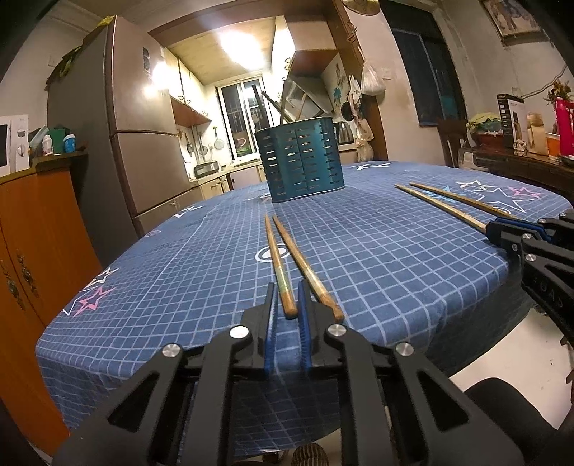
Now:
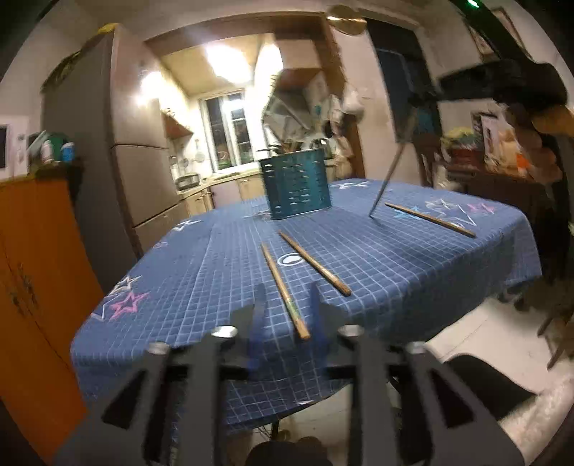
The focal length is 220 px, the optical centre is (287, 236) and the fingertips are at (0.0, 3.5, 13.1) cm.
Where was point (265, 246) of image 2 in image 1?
[251, 233]
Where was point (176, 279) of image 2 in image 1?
[144, 272]
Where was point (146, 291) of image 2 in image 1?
[113, 286]
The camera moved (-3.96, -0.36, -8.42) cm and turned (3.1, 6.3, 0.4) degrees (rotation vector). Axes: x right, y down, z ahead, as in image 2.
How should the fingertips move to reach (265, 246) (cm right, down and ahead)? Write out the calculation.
Same point in image 1: (251, 233)
Lens distortion: small
Without the rotation = (251, 233) rotated by (-3.1, -6.3, -0.4) degrees = (226, 245)
Parallax in x = 226 - 265 = -39 px
Pixels from centre = 226 - 287 = -61 px
Depth = (focal length * move right - pixels from centre * move ahead) / parallax = (220 * (-3.96) - (-61) * (-8.42)) / (-39) = (-871.2 - 513.62) / (-39) = -1384.82 / (-39) = 35.5 cm
Right of the camera = (x - centre x) * depth / focal length = (265 - 287) * 35.5 / 220 = -3.5 cm
Down from the camera = (y - centre y) * depth / focal length = (246 - 236) * 35.5 / 220 = 1.6 cm
Offset = (right, down, depth) - fingertips = (-3.5, 1.6, 35.5) - (0.0, 3.5, 13.1) = (-3.5, -1.9, 22.4) cm
Would closing now pinch that exact spot? no
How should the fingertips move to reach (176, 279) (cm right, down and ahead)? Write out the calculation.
Same point in image 1: (144, 272)
Lens distortion: too large to triangulate
Depth by eye ≈ 29.3 cm
Right of the camera ≈ -16.5 cm
Down from the camera ≈ 6.3 cm
Offset = (right, down, depth) - fingertips = (-16.5, 6.3, 29.3) - (0.0, 3.5, 13.1) = (-16.5, 2.8, 16.2) cm
Would closing now pinch that exact spot? no
